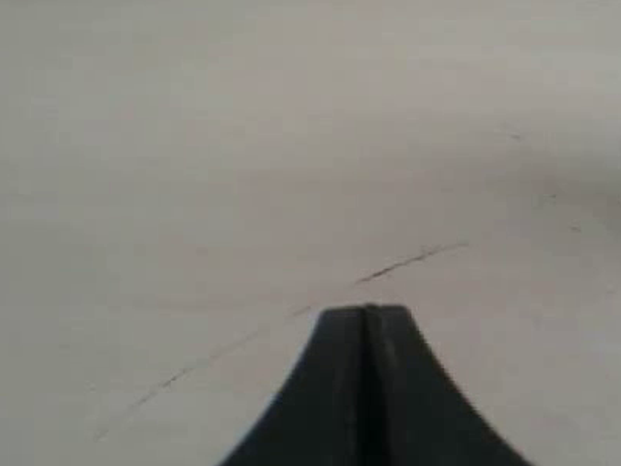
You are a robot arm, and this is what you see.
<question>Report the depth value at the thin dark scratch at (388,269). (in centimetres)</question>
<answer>Approximately 38.7 cm.</answer>
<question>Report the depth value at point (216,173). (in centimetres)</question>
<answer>Approximately 45.5 cm.</answer>
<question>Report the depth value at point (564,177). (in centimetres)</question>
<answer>Approximately 44.1 cm.</answer>
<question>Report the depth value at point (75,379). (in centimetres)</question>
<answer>Approximately 34.3 cm.</answer>
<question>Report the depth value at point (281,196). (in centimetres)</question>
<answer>Approximately 43.6 cm.</answer>
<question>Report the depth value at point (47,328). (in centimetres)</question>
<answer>Approximately 36.5 cm.</answer>
